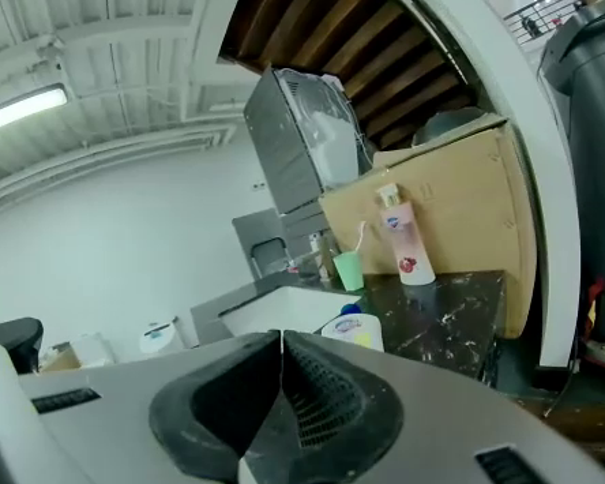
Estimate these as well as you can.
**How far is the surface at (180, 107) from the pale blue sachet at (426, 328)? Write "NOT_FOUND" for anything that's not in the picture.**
NOT_FOUND

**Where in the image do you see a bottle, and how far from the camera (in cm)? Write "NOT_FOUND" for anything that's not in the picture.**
(363, 326), 29 cm

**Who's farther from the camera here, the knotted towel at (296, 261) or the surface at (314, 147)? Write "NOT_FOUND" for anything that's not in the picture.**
NOT_FOUND

